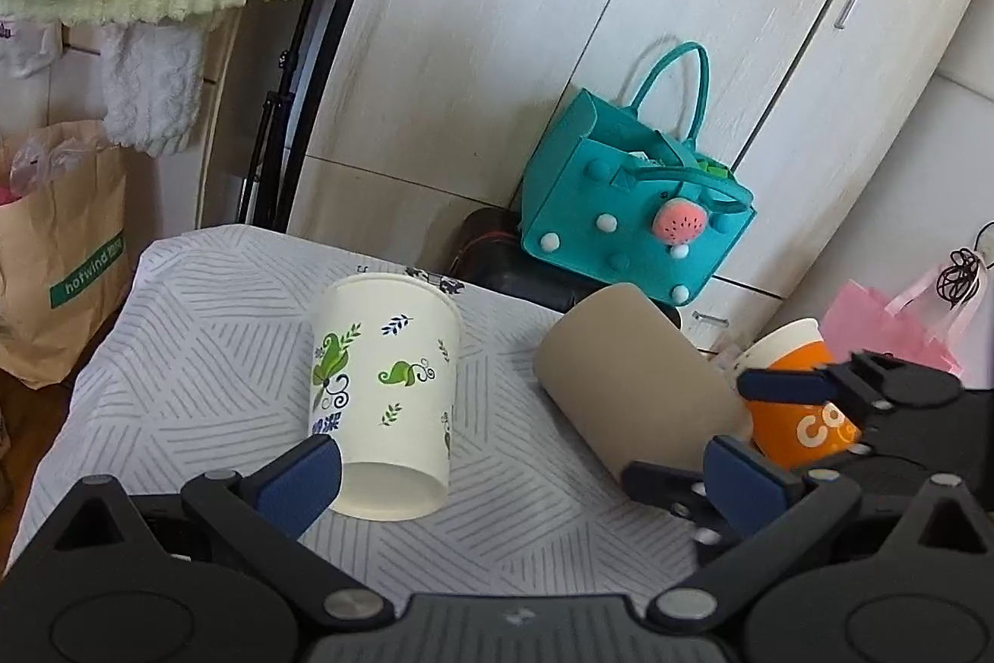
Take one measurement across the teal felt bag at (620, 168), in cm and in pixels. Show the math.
Physical size ≈ 31.6 cm
Edges: (598, 97), (663, 301)
Apparent size = √((663 - 598)² + (301 - 97)²) = 214 px
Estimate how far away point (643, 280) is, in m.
0.815
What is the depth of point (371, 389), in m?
0.196
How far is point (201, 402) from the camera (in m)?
0.214
